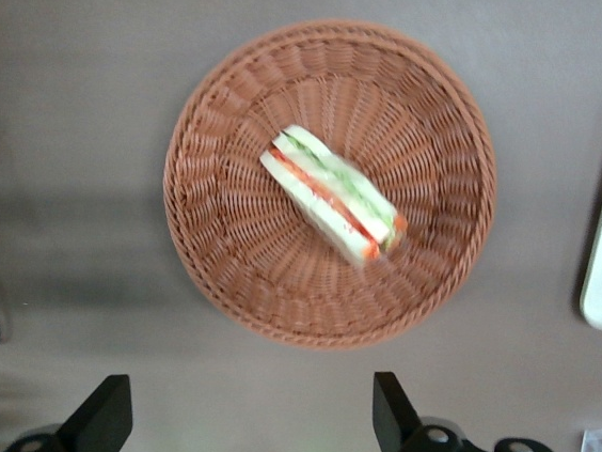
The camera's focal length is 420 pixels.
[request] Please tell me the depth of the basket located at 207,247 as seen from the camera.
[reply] 0.398 m
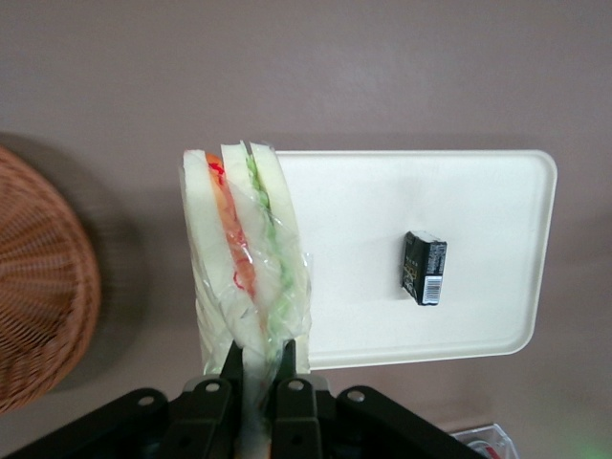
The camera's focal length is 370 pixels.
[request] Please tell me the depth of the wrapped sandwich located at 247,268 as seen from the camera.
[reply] 0.146 m
